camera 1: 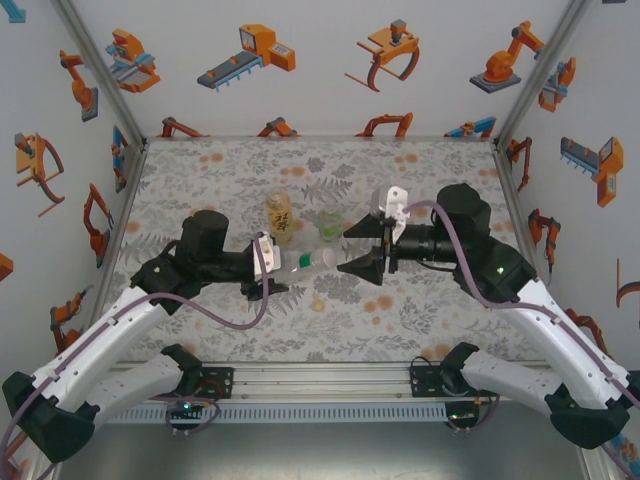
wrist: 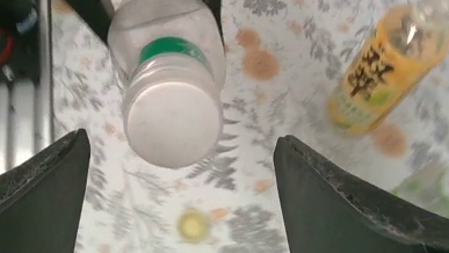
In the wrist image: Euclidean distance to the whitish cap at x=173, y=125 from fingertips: 1.1 inches.
